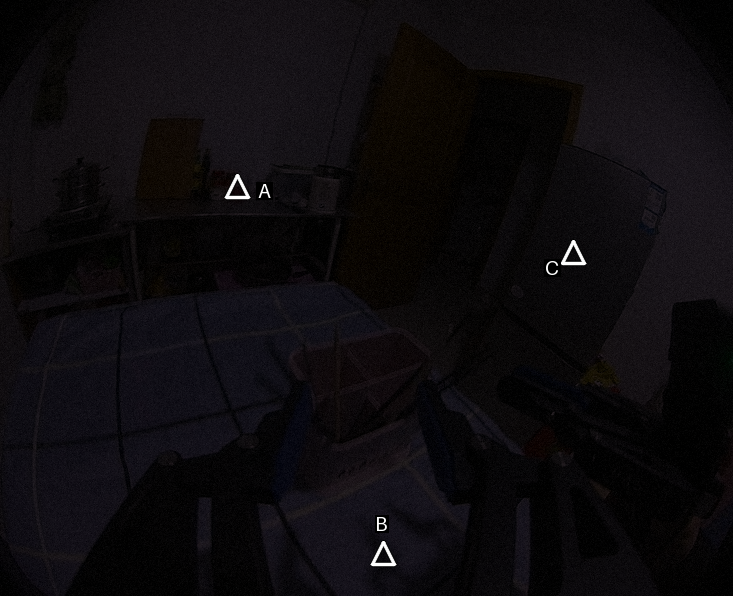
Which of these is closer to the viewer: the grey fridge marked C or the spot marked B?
The spot marked B is in front.

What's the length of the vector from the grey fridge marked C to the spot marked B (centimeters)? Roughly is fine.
Straight line: 109 centimetres.

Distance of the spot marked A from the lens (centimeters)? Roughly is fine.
Roughly 133 centimetres from the viewpoint.

